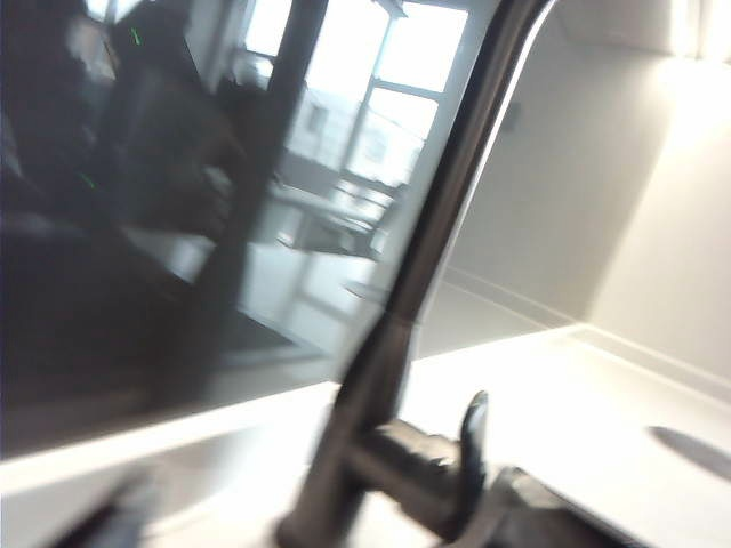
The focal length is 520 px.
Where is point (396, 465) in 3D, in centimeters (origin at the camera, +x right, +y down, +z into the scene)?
(1.1, 9.4, 25.7)

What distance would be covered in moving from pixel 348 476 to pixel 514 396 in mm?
527

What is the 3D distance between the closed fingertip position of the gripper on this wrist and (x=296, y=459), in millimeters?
309

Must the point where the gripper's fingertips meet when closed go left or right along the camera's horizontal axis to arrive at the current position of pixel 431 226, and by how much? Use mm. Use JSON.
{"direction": "right", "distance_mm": 38}

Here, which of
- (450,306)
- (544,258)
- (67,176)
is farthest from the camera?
(544,258)

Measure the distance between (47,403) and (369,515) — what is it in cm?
21.7

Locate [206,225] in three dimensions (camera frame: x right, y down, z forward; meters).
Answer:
(-0.085, -0.025, 0.262)

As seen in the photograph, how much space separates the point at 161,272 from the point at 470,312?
1.508 feet

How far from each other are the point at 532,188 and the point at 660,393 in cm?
68.4

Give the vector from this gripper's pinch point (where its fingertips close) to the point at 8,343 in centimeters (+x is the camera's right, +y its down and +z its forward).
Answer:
(-13.5, -1.1, 10.9)

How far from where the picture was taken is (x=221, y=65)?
0.777 feet

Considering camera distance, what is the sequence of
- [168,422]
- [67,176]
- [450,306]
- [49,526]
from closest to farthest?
[67,176], [49,526], [168,422], [450,306]

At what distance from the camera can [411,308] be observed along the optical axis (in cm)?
27.2

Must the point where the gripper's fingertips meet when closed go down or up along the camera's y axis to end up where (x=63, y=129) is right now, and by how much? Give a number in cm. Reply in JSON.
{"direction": "up", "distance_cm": 9.2}

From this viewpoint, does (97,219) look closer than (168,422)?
Yes

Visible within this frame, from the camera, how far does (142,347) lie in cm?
25.7

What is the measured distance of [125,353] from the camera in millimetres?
250

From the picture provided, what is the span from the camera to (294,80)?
0.902 feet

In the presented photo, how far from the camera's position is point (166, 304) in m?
0.26

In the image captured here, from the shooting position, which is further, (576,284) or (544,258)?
(576,284)

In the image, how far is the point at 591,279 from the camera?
3.927 feet

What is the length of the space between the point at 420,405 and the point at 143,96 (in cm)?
44.1

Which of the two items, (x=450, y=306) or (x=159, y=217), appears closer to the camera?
(x=159, y=217)

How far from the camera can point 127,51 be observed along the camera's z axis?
0.20 meters

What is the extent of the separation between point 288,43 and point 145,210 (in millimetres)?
111

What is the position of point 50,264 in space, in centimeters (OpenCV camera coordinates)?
(-12.9, -0.4, 20.7)

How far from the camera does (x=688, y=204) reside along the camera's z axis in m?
1.25
